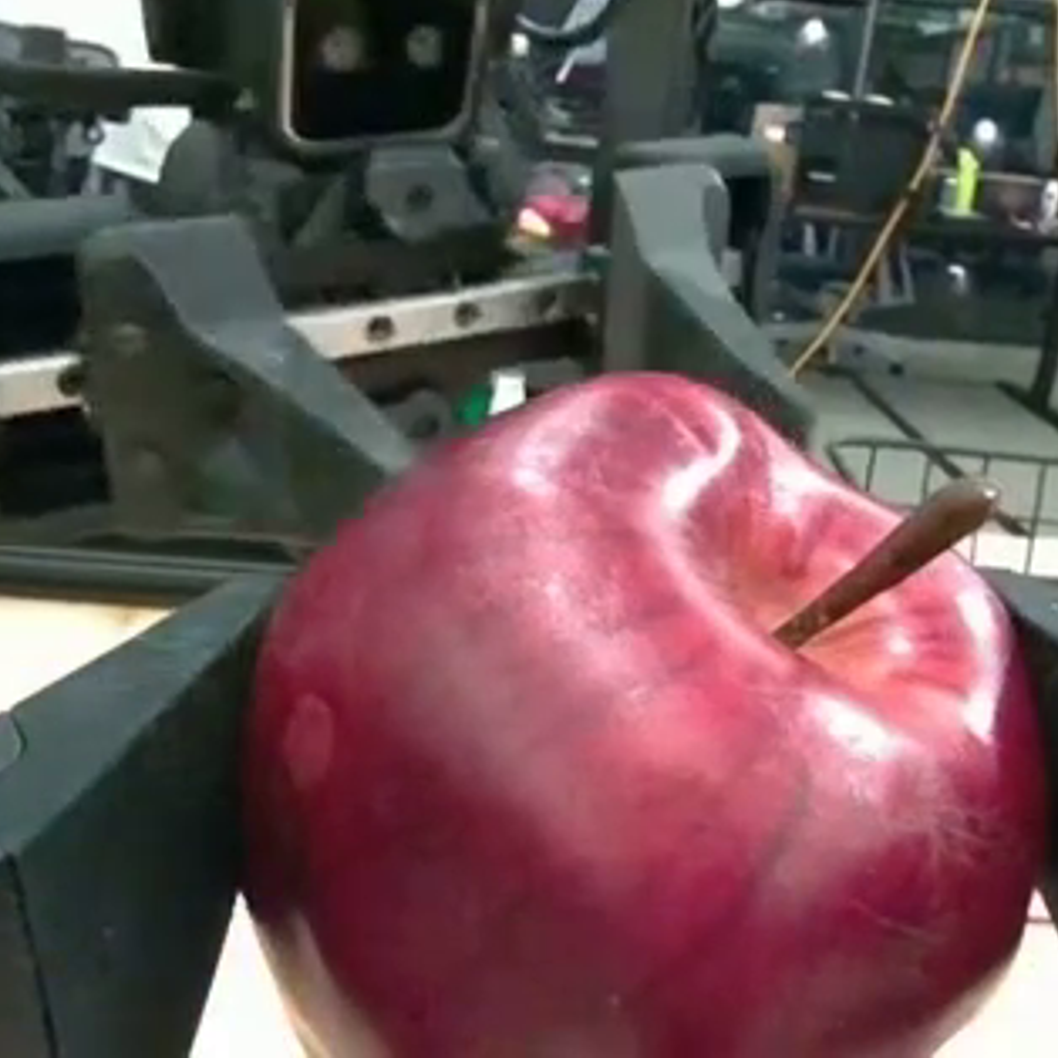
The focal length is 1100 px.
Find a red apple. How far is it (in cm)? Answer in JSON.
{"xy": [638, 833], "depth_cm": 6.4}
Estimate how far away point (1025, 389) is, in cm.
447.7
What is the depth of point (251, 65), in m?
0.220
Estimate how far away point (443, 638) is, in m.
0.071
